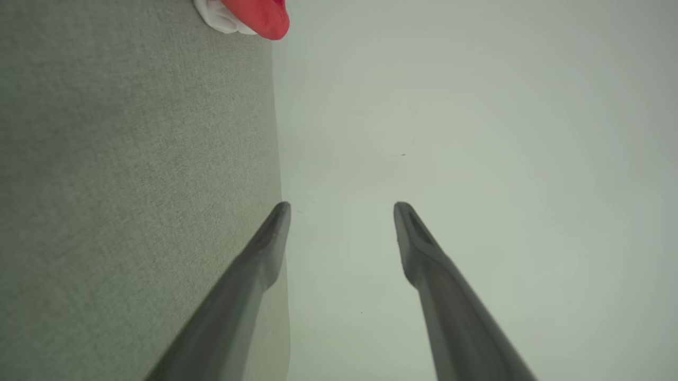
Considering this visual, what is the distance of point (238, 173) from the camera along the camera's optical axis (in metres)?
0.237

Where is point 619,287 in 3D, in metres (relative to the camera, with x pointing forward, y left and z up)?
(0.704, -0.835, -0.311)

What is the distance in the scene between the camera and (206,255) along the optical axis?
196mm

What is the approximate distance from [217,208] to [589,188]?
77.5 cm

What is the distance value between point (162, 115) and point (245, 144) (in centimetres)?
10.8

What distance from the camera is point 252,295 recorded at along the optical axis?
0.069 m

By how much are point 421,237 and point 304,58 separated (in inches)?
19.19

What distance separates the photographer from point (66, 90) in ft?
0.306

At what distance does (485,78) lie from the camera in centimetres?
48.5

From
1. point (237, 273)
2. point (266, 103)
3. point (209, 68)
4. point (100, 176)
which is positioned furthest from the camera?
point (266, 103)

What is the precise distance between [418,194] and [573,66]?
386 millimetres

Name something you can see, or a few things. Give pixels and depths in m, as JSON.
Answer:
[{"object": "garment", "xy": [254, 16], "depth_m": 0.158}]

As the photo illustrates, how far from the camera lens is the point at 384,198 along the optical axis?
2.049 feet

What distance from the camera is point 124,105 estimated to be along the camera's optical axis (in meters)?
0.118

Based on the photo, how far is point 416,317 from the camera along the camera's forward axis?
2.719ft

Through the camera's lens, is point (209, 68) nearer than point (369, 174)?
Yes

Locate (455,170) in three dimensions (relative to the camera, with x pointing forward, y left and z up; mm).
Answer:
(579, -268, 27)

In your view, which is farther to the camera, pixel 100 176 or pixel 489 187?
pixel 489 187
